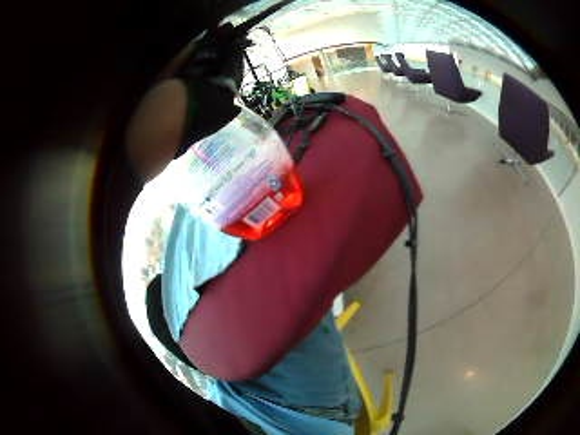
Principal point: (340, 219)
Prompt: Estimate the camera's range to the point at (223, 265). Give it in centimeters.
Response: 14.3 cm

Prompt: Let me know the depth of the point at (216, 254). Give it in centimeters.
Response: 15.5 cm

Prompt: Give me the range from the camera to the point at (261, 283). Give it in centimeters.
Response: 12.3 cm

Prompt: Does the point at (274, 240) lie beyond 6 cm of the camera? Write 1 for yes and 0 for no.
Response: 1

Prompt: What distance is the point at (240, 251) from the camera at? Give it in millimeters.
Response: 145 mm

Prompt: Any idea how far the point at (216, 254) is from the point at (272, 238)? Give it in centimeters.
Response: 10.8 cm

